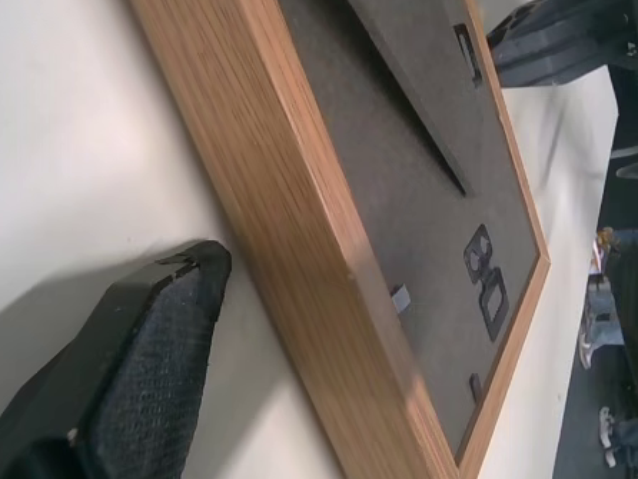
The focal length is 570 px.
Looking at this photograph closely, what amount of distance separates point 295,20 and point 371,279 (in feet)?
0.144

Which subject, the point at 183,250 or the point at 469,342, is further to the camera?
the point at 469,342

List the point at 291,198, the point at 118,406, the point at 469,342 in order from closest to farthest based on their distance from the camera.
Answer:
the point at 118,406 → the point at 291,198 → the point at 469,342

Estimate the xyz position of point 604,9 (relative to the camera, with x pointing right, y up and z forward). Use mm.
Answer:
(98, 80, 183)

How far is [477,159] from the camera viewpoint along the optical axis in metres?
0.148

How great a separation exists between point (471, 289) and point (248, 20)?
3.37 inches

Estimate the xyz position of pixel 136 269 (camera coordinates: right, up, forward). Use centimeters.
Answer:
(-2.9, -0.5, 9.2)

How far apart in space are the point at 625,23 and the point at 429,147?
0.116 metres

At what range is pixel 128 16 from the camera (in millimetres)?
94

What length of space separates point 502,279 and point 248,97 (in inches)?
3.97

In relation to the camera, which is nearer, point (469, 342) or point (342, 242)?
point (342, 242)

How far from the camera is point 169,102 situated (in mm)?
99

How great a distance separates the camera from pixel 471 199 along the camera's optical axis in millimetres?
144

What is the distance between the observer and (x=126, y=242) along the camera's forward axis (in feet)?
0.300

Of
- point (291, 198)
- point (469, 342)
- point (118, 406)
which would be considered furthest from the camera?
point (469, 342)

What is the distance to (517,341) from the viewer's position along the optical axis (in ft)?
0.536

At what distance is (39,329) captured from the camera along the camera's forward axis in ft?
0.265

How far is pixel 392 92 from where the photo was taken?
0.374 feet

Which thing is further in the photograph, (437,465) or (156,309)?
(437,465)

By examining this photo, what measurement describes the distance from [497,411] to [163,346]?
0.096 meters

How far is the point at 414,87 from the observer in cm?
11.0

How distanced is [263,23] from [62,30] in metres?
0.030

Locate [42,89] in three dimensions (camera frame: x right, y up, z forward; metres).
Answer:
(-0.039, 0.021, 0.083)
